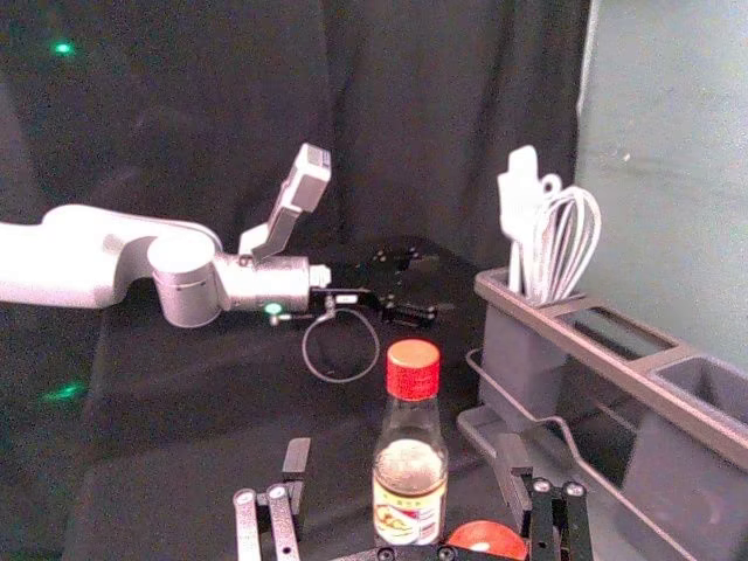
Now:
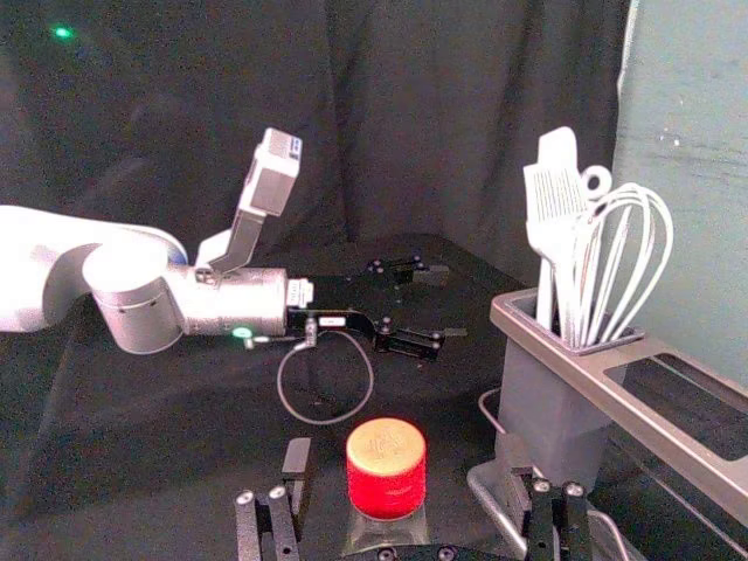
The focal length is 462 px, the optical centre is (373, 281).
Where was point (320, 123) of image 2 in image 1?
[319, 138]
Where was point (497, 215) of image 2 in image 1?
[474, 221]
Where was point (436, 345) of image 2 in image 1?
[431, 316]
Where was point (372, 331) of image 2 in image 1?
[379, 306]
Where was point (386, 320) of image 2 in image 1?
[390, 297]
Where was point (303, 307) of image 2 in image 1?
[323, 287]
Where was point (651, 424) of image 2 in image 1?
[585, 344]
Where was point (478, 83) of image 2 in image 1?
[457, 105]
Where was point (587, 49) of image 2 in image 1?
[550, 77]
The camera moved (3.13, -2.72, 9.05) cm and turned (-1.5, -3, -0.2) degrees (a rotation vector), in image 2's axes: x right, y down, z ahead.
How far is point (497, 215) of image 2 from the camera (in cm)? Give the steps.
Same point in image 1: (474, 221)
Lens distortion: small
With the camera's turn undone = (474, 221) rotated by (1.5, 3, 0.2) degrees = (500, 208)
Shift in y = 208 - 215 = -7 px, too small to triangulate
Depth ≈ 89.7 cm
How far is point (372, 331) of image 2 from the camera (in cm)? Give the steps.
Same point in image 1: (379, 306)
Lens distortion: small
With the camera's turn undone = (379, 306) rotated by (1.5, 3, 0.2) degrees = (403, 294)
Shift in y = 294 - 331 = -37 px
Pixels from centre = 294 - 281 = 13 px
Depth = (focal length * move down - pixels from centre * move ahead) / shift = (462 * (-2.72) - 13 * 9.05) / (-37) = (-1256.64 - 117.65) / (-37) = -1374.29 / (-37) = 37.1 cm
